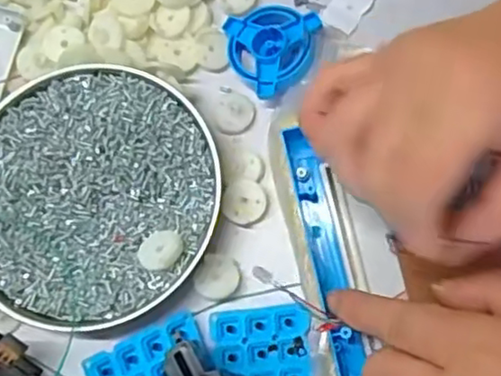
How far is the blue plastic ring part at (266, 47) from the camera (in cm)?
36.3
